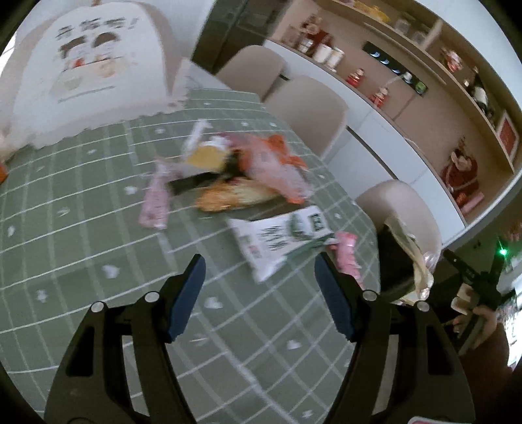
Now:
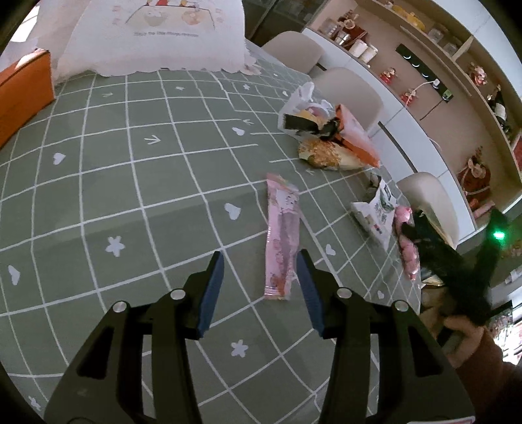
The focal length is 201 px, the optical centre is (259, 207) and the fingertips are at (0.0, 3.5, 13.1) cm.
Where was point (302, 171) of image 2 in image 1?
[195, 220]
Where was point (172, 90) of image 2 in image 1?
[84, 155]
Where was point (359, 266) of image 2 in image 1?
[256, 318]
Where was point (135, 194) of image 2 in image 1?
[49, 260]
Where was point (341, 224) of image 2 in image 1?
[238, 271]
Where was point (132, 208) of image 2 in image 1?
[48, 271]
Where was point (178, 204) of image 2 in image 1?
[73, 267]
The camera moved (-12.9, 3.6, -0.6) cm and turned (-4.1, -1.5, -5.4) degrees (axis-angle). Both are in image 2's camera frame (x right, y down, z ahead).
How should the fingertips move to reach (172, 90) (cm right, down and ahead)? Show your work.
Match in image 1: (84, 155)
Lens distortion: too large to triangulate
Depth by eye ~ 20.9 cm
Right of the camera ~ -11.2 cm
Down from the camera ~ -15.1 cm
From the fingertips = (right, down, depth) - fingertips = (-11.2, -15.1, 20.9) - (0.0, 3.5, 13.1) = (-11.2, -18.6, 7.8) cm
Between the fingers? no
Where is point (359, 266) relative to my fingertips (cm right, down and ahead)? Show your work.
Match in image 1: (256, 318)
Lens distortion: too large to triangulate
Depth by eye ~ 21.5 cm
Right of the camera ~ 12.2 cm
Down from the camera ~ 7.2 cm
From the fingertips = (right, down, depth) - fingertips = (12.2, 7.2, 21.5) - (0.0, 3.5, 13.1) = (12.2, 3.7, 8.4) cm
Between the fingers? no
